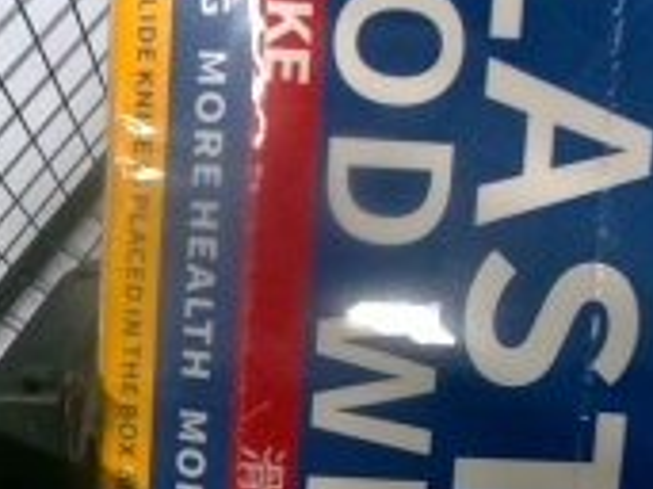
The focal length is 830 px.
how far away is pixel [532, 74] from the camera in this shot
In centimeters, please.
6.3 cm
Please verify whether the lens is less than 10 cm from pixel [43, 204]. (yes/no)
no
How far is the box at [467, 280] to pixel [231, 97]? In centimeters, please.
2.2 cm
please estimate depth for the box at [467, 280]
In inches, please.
2.5 in
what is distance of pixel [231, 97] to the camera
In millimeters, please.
61 mm
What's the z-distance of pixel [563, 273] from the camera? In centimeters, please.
6.4 cm
